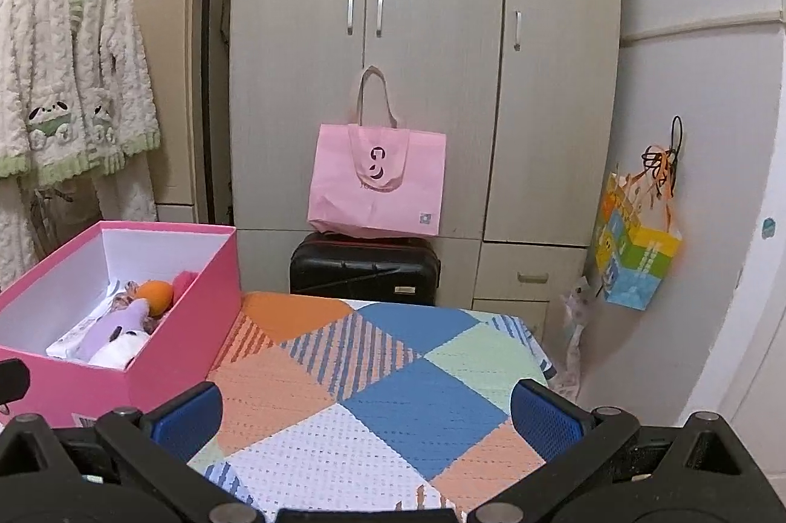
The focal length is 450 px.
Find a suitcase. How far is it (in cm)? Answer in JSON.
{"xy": [366, 269], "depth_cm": 103.2}
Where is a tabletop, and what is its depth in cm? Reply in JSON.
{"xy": [372, 383], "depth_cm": 44.5}
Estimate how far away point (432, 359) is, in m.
0.486
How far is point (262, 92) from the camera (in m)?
1.061
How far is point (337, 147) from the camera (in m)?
1.050
